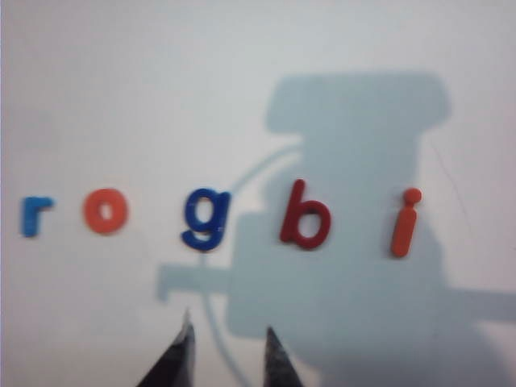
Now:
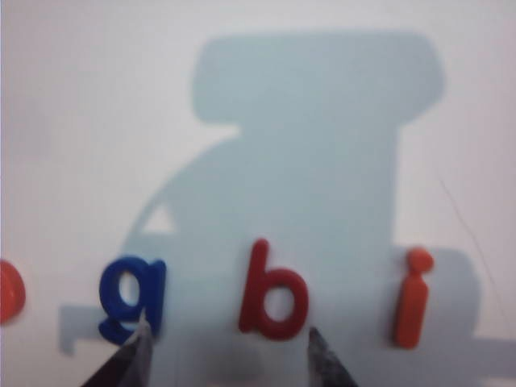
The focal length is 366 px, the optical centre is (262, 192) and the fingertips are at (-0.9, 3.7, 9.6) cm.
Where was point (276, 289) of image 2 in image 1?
[308, 215]
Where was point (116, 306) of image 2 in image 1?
[194, 222]
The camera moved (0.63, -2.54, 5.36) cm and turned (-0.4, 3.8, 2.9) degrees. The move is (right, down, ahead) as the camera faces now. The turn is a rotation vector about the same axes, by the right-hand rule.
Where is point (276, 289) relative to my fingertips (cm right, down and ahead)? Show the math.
Match in image 1: (308, 215)
Lens distortion: small
Corrected for the turn = (308, 215) rotated by (0.4, -3.8, -2.9) degrees = (285, 211)
Shift in y = 211 - 289 = -78 px
Pixels from centre = 211 - 192 = 19 px
Depth = (focal length × move down - pixels from centre × move ahead) / shift = (366 × (-2.54) - 19 × 5.36) / (-78) = (-929.64 - 101.84) / (-78) = -1031.48 / (-78) = 13.2 cm
Right of the camera = (x - centre x) × depth / focal length = (276 - 262) × 13.2 / 366 = 0.5 cm
Down from the camera = (y - centre y) × depth / focal length = (289 - 192) × 13.2 / 366 = 3.5 cm
From the fingertips = (right, down, depth) - fingertips = (0.5, 3.5, 13.2) - (-0.9, 3.7, 9.6) = (1.4, -0.2, 3.6) cm
Between the fingers? no
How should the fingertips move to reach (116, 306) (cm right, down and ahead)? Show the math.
Match in image 1: (194, 222)
Lens distortion: small
Corrected for the turn = (194, 222) rotated by (0.4, -3.8, -2.9) degrees = (170, 224)
Shift in y = 224 - 306 = -82 px
Pixels from centre = 224 - 192 = 32 px
Depth = (focal length × move down - pixels from centre × move ahead) / shift = (366 × (-2.54) - 32 × 5.36) / (-82) = (-929.64 - 171.52) / (-82) = -1101.16 / (-82) = 13.4 cm
Right of the camera = (x - centre x) × depth / focal length = (116 - 262) × 13.4 / 366 = -5.3 cm
Down from the camera = (y - centre y) × depth / focal length = (306 - 192) × 13.4 / 366 = 4.2 cm
From the fingertips = (right, down, depth) - fingertips = (-5.3, 4.2, 13.4) - (-0.9, 3.7, 9.6) = (-4.4, 0.5, 3.8) cm
Between the fingers? no
